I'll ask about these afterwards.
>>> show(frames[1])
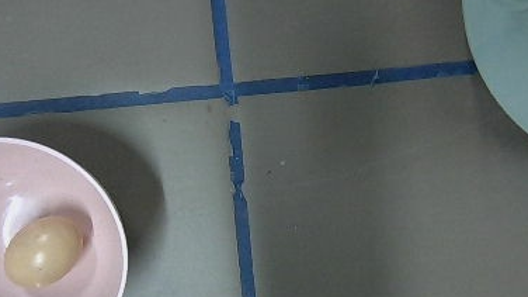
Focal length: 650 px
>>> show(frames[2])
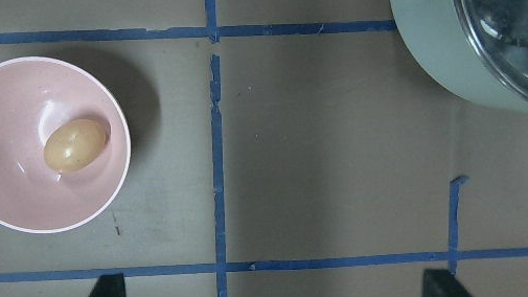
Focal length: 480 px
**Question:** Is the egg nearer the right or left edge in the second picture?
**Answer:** Left.

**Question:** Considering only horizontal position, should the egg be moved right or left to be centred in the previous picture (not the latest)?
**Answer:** Right.

